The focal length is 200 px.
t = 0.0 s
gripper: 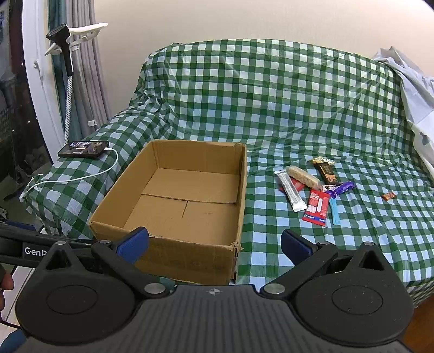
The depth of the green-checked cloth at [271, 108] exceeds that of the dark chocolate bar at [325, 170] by 13 centimeters.
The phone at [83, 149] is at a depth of 46 centimeters.
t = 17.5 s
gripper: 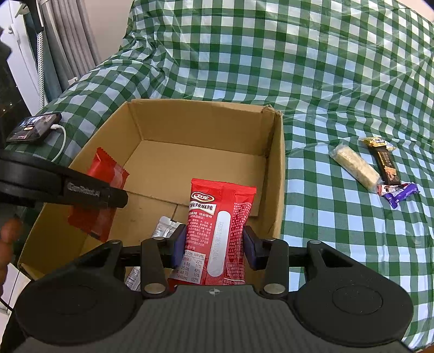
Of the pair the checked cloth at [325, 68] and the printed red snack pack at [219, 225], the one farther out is the checked cloth.
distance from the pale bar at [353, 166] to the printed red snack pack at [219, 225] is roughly 34 centimeters
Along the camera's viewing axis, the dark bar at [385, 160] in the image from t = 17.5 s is 34 centimeters out.
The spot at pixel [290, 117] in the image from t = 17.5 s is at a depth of 45 centimeters.
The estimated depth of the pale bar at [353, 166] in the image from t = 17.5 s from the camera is 33 centimeters.
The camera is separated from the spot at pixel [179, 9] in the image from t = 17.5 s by 42 centimeters.
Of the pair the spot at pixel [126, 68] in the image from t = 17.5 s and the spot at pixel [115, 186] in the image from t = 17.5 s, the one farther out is the spot at pixel [126, 68] in the image from t = 17.5 s.
